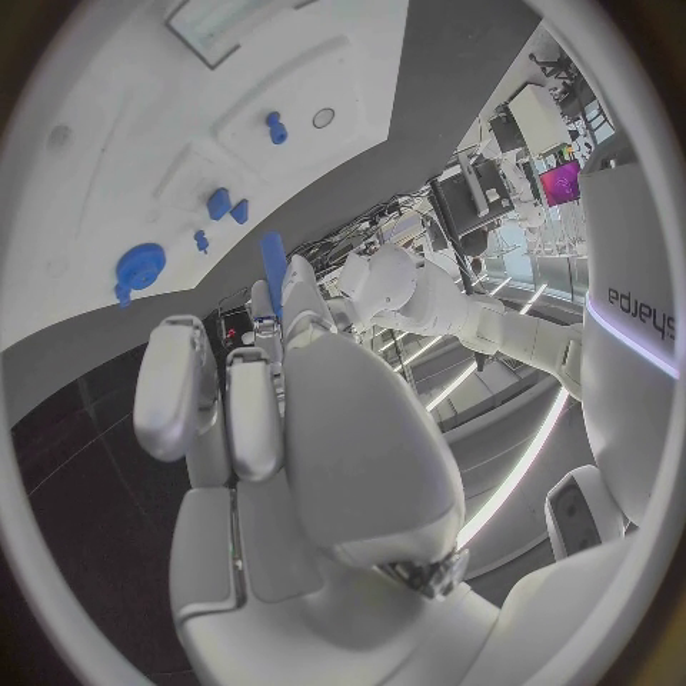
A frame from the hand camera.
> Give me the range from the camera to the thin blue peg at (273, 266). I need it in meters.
Around 0.136 m
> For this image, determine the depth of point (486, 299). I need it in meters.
Around 0.363 m
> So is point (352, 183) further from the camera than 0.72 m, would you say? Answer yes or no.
No
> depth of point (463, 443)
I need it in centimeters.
Around 241.4 cm
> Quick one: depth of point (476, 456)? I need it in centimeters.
Around 217.2 cm
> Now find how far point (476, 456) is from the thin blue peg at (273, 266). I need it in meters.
Around 3.207 m
